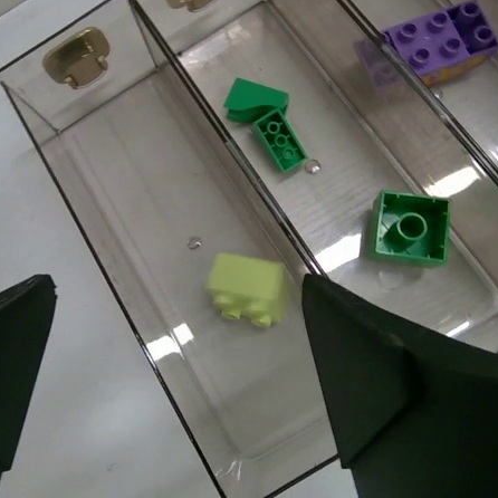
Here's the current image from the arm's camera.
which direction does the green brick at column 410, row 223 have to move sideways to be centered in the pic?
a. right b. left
b. left
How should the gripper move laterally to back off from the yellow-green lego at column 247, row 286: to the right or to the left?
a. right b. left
b. left
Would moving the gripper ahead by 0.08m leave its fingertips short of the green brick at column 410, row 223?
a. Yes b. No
b. No
